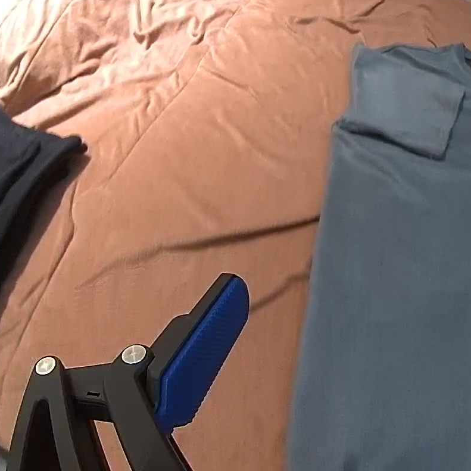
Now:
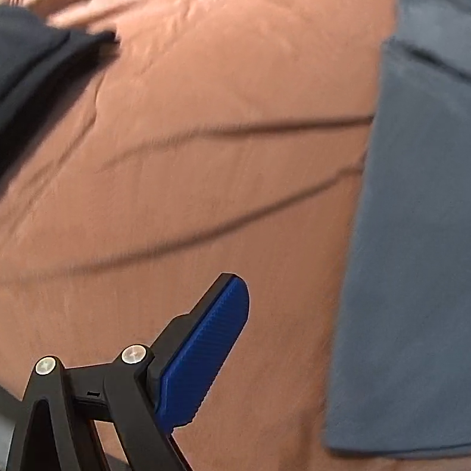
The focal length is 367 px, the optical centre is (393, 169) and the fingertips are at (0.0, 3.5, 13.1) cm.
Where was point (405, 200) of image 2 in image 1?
[348, 303]
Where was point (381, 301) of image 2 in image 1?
[327, 402]
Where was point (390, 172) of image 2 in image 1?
[335, 275]
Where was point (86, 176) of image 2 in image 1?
[72, 291]
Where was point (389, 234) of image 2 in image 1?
[333, 340]
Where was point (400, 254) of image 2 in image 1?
[343, 358]
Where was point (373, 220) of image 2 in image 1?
[318, 328]
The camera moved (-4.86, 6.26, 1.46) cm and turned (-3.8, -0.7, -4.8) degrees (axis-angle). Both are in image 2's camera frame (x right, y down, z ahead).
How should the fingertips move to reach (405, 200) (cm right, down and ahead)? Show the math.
Match in image 1: (348, 303)
Lens distortion: too large to triangulate
Estimated depth ≈ 26.9 cm
Right of the camera = (x − centre x) × depth ÷ focal length = (405 − 393) × 26.9 ÷ 367 = 0.9 cm
Down from the camera = (y − centre y) × depth ÷ focal length = (200 − 169) × 26.9 ÷ 367 = 2.3 cm
From the fingertips = (right, down, depth) − fingertips = (0.9, 2.3, 26.9) − (0.0, 3.5, 13.1) = (0.9, -1.2, 13.8) cm
Between the fingers? no
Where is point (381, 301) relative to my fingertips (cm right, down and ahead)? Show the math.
Match in image 1: (327, 402)
Lens distortion: too large to triangulate
Estimated depth ≈ 20.9 cm
Right of the camera ≈ -0.7 cm
Down from the camera ≈ 7.9 cm
From the fingertips = (right, down, depth) − fingertips = (-0.7, 7.9, 20.9) − (0.0, 3.5, 13.1) = (-0.7, 4.4, 7.8) cm
Between the fingers? no
